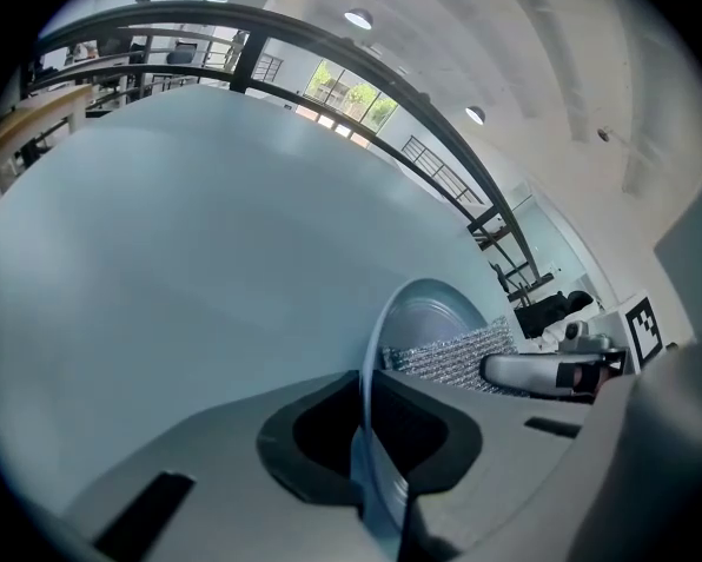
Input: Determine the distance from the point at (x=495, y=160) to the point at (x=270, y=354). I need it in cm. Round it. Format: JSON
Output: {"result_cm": 568}
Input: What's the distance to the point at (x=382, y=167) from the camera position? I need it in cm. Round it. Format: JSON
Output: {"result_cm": 48}
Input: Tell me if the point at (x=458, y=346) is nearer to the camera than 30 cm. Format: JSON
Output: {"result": true}
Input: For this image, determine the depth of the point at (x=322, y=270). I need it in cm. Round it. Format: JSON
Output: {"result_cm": 15}
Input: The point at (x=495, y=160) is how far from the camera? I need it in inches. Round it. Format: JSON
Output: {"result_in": 126}
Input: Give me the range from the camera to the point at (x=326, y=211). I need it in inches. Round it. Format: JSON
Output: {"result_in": 8}
